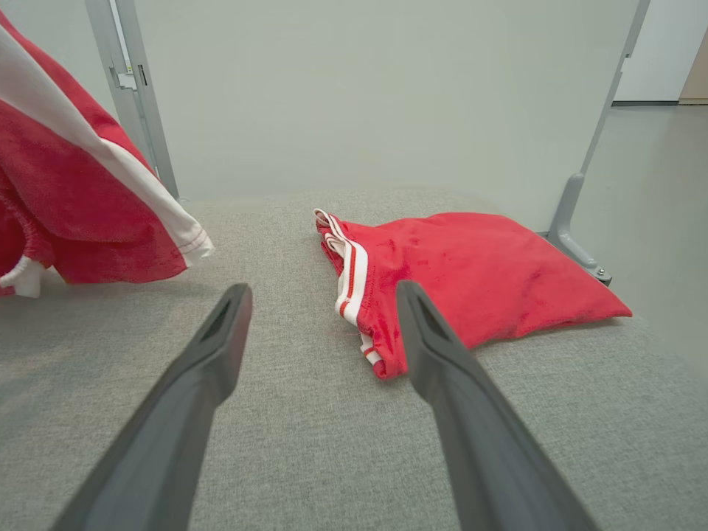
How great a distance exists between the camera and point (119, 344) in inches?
9.14

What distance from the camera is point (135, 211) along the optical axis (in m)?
0.220

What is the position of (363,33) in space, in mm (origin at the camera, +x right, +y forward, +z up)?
(18, 672, 428)

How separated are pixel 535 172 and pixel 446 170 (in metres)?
0.228

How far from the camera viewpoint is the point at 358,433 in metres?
0.204

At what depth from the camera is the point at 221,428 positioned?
0.643ft

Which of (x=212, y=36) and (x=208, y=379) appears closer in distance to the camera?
(x=208, y=379)

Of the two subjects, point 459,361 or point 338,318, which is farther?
point 338,318

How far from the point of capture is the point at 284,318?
265mm

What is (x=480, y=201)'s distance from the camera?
0.493 metres

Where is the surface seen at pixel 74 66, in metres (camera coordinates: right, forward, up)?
(-0.493, 0.578, 0.355)

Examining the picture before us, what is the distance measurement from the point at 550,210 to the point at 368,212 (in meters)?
0.754

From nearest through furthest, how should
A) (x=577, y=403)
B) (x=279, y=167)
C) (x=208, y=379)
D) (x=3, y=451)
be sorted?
1. (x=208, y=379)
2. (x=3, y=451)
3. (x=577, y=403)
4. (x=279, y=167)

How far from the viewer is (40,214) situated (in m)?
0.198

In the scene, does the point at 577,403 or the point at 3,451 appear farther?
the point at 577,403

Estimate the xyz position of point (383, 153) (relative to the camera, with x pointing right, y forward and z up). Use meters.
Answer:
(0.065, 0.806, 0.242)

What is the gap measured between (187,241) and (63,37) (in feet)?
2.030

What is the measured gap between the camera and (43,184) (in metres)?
0.186

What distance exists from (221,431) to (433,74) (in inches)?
29.69

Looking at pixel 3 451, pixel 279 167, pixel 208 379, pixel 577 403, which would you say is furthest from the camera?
pixel 279 167

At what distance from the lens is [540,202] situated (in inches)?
38.41

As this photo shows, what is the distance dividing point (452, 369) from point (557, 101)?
0.936 metres

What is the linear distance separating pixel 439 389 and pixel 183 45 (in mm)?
751
